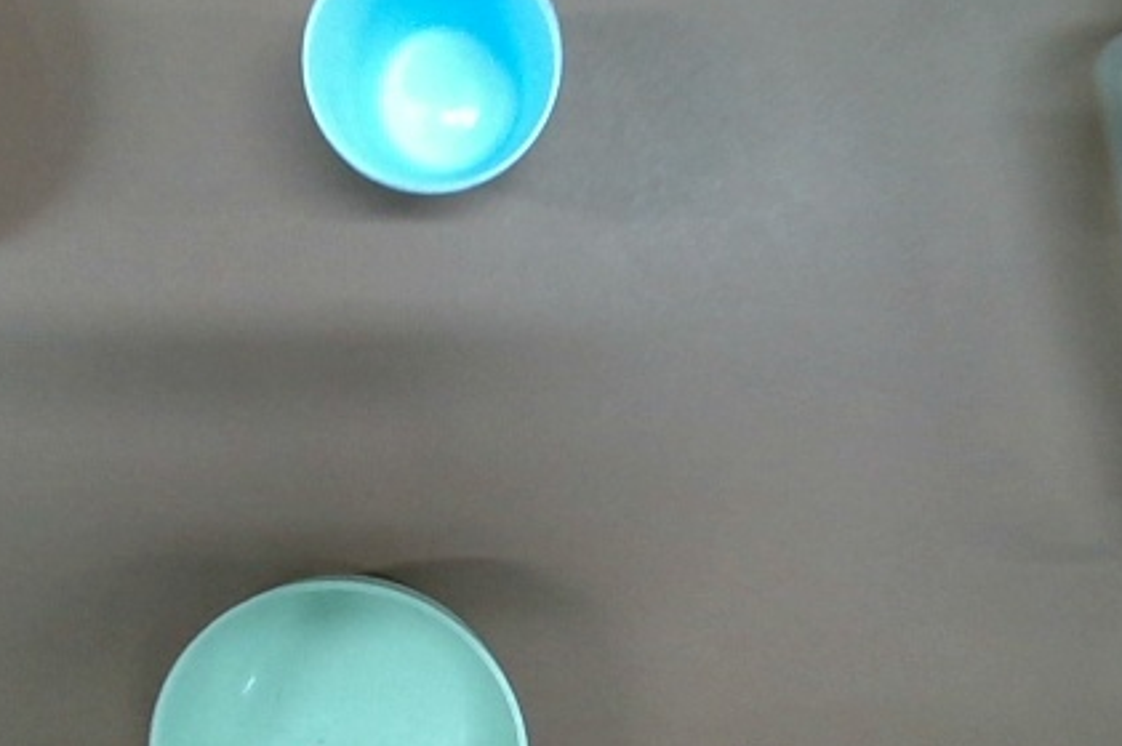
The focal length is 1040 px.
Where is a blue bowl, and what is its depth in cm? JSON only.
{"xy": [433, 33], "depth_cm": 37.8}
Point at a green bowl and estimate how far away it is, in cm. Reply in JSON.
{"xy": [339, 728], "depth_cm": 41.0}
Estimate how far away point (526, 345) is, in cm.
39.7
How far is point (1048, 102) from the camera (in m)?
0.382
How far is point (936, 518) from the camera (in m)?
0.403
